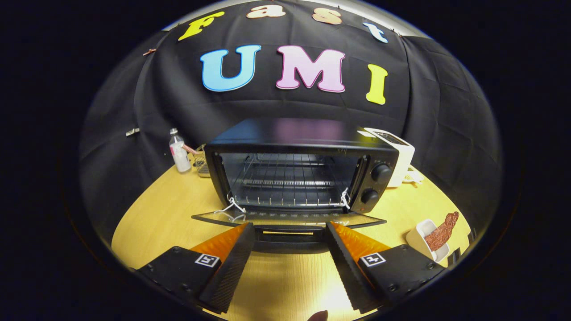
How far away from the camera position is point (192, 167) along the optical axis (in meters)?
0.521

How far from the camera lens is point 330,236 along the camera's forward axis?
0.120m

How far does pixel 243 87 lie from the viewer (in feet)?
1.975

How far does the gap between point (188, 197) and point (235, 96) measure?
1.908 feet

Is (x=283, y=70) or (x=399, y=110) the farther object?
(x=399, y=110)

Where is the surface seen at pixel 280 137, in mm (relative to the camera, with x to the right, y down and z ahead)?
(-15, -54, 233)

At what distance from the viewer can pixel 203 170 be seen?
465mm

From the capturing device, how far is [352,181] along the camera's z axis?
0.266 metres

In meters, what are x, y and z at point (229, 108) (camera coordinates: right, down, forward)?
(-0.309, -0.346, 0.654)

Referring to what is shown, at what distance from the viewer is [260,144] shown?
20.7 cm

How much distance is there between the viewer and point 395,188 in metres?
0.382

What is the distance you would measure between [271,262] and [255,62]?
0.871 m

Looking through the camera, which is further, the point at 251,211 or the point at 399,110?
the point at 399,110

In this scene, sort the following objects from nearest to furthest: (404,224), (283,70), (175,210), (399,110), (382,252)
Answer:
(382,252) → (404,224) → (175,210) → (283,70) → (399,110)

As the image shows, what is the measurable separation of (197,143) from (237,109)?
33.5cm

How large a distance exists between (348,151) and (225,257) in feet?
0.710

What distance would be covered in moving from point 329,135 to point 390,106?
0.797 metres

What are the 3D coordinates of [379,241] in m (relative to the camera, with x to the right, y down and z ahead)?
(0.194, 0.185, 0.230)

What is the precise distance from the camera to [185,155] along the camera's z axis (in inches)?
17.90

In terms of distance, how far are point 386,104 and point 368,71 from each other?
0.261 m

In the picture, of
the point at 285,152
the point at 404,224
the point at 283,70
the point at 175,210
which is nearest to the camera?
the point at 285,152

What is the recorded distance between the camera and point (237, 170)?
1.051ft
